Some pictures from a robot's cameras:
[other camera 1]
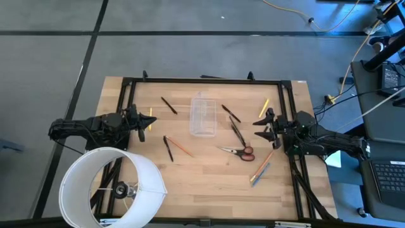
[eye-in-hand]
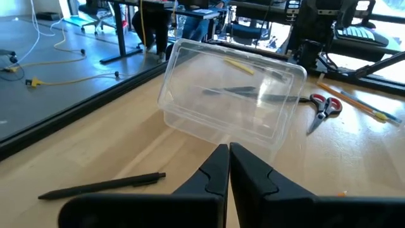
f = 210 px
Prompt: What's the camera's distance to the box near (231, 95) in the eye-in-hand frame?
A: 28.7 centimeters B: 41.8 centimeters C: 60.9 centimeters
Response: A

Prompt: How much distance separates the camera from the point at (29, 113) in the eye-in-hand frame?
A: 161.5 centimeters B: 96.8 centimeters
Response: A

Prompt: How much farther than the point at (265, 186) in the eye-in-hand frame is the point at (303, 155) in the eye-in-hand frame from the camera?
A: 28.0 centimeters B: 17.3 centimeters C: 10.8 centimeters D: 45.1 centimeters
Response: A

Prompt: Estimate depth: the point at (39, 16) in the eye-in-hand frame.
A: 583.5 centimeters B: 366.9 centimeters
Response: B

